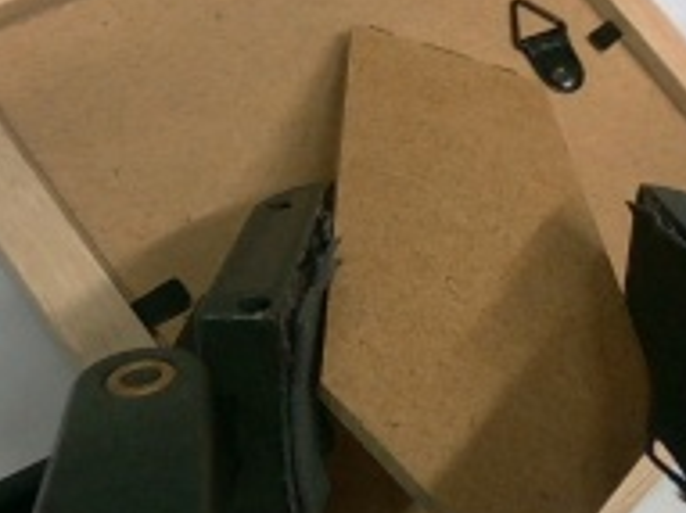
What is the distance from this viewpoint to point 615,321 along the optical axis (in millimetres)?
87

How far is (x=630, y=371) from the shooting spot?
3.23 inches

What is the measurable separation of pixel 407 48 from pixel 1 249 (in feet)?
0.212

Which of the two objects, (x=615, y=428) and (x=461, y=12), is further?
(x=461, y=12)

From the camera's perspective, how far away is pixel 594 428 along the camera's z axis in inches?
2.99

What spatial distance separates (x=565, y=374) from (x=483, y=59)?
7.2cm

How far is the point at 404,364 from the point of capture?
2.98 inches

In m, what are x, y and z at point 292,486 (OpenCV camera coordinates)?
(-0.004, 0.021, 0.073)

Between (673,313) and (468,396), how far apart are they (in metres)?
0.024

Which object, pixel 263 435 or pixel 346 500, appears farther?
pixel 346 500

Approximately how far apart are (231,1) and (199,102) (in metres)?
0.020

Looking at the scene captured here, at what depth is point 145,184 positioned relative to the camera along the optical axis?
11.4 cm

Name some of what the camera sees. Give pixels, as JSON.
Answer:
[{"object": "small metal hanger", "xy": [547, 41]}]

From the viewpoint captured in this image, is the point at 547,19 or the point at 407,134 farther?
the point at 547,19

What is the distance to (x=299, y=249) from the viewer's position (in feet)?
0.254

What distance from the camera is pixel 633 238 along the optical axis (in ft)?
0.290

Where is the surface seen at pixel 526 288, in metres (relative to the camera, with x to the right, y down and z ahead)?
(0.021, 0.004, 0.087)

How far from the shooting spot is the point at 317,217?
8.6 centimetres
